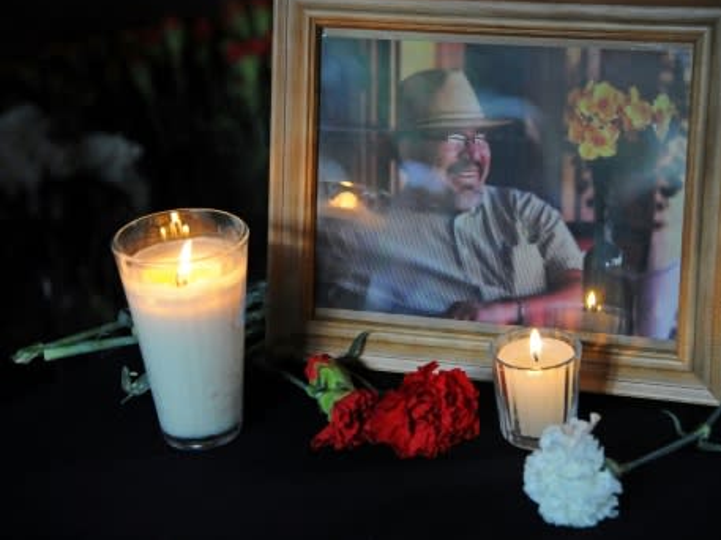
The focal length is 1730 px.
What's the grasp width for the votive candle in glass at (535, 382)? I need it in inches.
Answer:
1.9
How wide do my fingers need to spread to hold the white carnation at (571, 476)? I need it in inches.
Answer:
2.2
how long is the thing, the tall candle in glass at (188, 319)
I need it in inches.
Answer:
5.3
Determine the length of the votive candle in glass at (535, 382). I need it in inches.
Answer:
2.7
